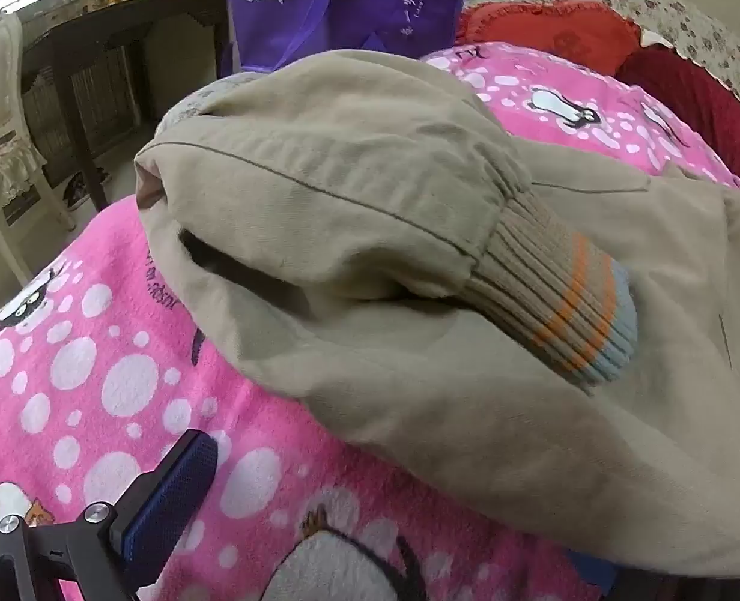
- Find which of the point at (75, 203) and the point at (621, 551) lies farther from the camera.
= point at (75, 203)
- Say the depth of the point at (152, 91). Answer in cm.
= 164.7
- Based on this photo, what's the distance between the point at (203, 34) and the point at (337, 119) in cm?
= 181.3
